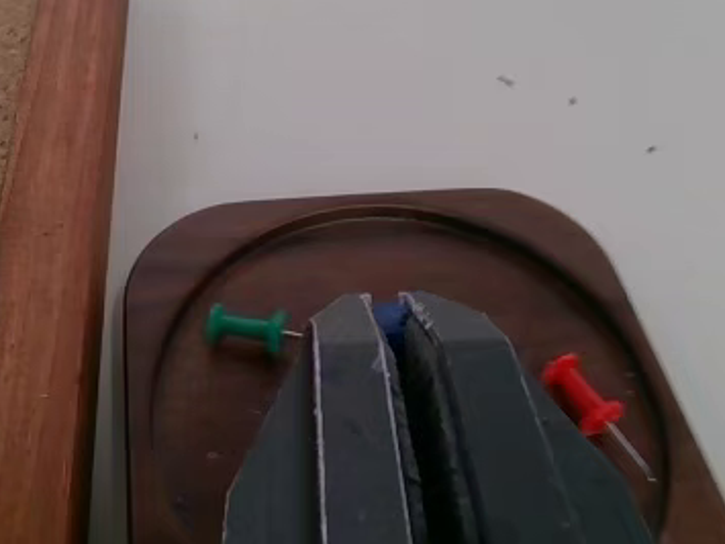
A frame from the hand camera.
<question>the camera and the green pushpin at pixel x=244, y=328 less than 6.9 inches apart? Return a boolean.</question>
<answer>true</answer>
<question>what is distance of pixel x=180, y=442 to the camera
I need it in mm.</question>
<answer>123</answer>
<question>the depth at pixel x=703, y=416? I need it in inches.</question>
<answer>6.0</answer>
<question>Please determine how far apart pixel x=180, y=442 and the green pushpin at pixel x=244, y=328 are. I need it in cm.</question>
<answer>2.3</answer>
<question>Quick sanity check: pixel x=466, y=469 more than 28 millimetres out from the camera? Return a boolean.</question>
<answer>true</answer>
